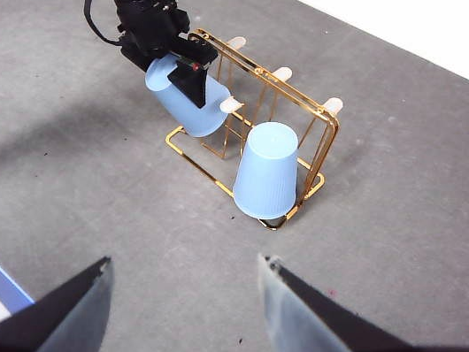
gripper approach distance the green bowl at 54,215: green bowl not found
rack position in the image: 334,121
